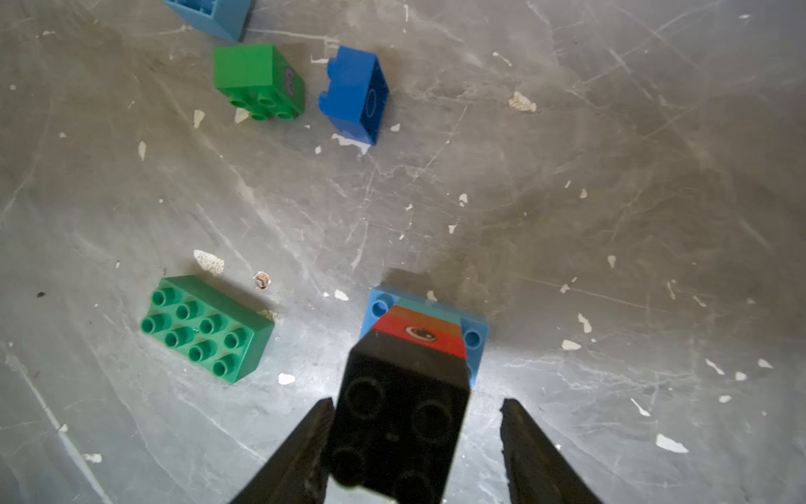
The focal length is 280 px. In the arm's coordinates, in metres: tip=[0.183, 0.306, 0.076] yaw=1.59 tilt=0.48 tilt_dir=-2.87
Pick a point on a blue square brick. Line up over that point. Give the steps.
Blue square brick: pixel (354, 98)
Spot straight below the gripper: (429, 347)
Offset right in the image ≈ -0.035 m
Offset up in the image ≈ 0.122 m
Image right, in the arm's axes = (cos(yaw), sin(yaw)) = (cos(1.59), sin(1.59)) = (-0.019, 1.000)
Image up, in the arm's axes = (-sin(yaw), cos(yaw)) = (-1.000, -0.019)
Move = offset right × image right + offset up × image up = -0.035 × (-0.019, 1.000) + 0.122 × (-1.000, -0.019) = (-0.121, -0.037) m
New position = tip + move = (0.183, 0.306) + (-0.121, -0.037) = (0.062, 0.269) m
Length of the move = √((-0.121)² + (-0.037)²) = 0.127 m
Lined up before the move (within 0.02 m)? 0.127 ≥ 0.02, so no
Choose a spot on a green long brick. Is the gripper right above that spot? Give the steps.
Green long brick: pixel (197, 321)
Spot straight below the gripper: (429, 347)
Offset right in the image ≈ -0.130 m
Offset up in the image ≈ 0.014 m
Image right, in the arm's axes = (cos(yaw), sin(yaw)) = (cos(1.59), sin(1.59)) = (-0.019, 1.000)
Image up, in the arm's axes = (-sin(yaw), cos(yaw)) = (-1.000, -0.019)
Move = offset right × image right + offset up × image up = -0.130 × (-0.019, 1.000) + 0.014 × (-1.000, -0.019) = (-0.012, -0.130) m
New position = tip + move = (0.183, 0.306) + (-0.012, -0.130) = (0.171, 0.176) m
Length of the move = √((-0.012)² + (-0.130)²) = 0.131 m
Lined up (within 0.02 m)? 0.131 ≥ 0.02, so no
